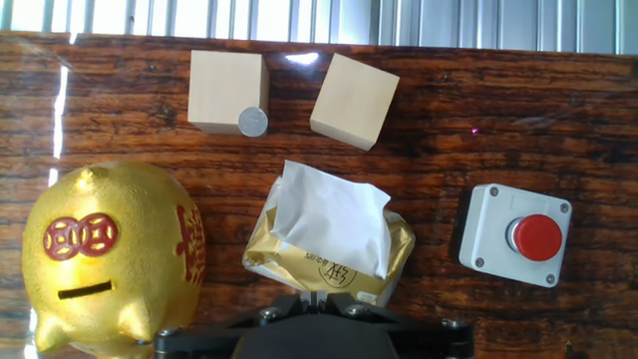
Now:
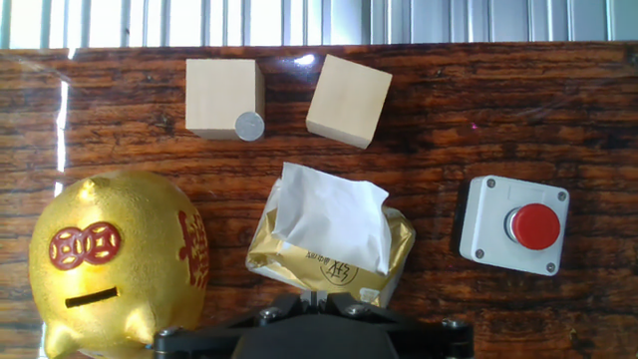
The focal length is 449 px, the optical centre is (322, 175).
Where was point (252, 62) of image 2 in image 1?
[259, 57]
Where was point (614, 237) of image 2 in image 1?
[613, 251]
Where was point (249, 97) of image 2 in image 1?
[254, 92]
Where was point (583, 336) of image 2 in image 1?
[578, 348]
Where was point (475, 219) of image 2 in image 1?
[476, 227]
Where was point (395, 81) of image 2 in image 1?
[401, 84]
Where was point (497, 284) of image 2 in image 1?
[494, 293]
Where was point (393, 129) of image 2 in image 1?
[397, 131]
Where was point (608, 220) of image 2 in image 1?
[608, 234]
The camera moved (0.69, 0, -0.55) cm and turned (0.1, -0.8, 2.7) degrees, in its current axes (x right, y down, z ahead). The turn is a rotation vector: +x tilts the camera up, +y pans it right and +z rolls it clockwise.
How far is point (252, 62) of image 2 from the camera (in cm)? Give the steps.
In image 1: (259, 57)
Lens distortion: small
With the camera's turn undone = (259, 57) rotated by (-0.1, 0.8, -2.7) degrees = (260, 61)
Parallax in x = 260 - 252 = 8 px, too small to triangulate
Estimated depth: about 38.3 cm
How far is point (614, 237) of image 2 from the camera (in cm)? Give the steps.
In image 1: (613, 251)
Lens distortion: small
With the camera's turn undone = (613, 251) rotated by (-0.1, 0.8, -2.7) degrees = (625, 238)
Parallax in x = 625 - 614 = 11 px
Pixels from centre = 625 - 322 = 303 px
Depth = (focal length * move right - pixels from centre * move ahead) / parallax = (449 * 0.69 - 303 * (-0.55)) / 11 = (309.81 - (-166.65)) / 11 = 476.46 / 11 = 43.3 cm
